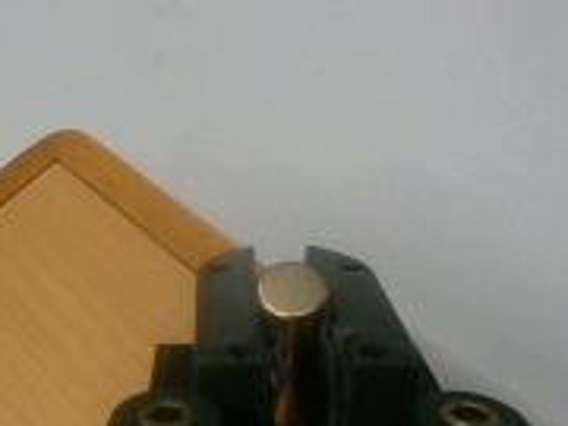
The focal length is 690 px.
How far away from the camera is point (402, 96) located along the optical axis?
0.191 meters

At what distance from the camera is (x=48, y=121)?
207 millimetres

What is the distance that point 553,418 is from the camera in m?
0.131

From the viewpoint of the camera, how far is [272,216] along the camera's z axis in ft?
0.561

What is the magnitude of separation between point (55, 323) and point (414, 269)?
81mm

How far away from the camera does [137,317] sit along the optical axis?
110 mm

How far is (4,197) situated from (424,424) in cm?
10.2

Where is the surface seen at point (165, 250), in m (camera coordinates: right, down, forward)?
(-0.021, 0.007, 0.122)

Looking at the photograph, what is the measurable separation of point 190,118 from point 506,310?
101 mm

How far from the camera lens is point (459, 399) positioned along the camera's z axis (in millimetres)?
78

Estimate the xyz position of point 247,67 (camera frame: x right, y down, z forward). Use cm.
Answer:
(-1.1, -4.3, 20.8)

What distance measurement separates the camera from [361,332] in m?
0.081

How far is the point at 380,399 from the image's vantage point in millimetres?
76

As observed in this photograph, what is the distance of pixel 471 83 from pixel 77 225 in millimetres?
113

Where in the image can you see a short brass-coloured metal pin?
(291, 291)

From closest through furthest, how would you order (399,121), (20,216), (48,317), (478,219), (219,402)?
(219,402), (48,317), (20,216), (478,219), (399,121)

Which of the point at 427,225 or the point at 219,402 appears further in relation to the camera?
the point at 427,225

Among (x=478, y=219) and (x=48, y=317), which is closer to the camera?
(x=48, y=317)
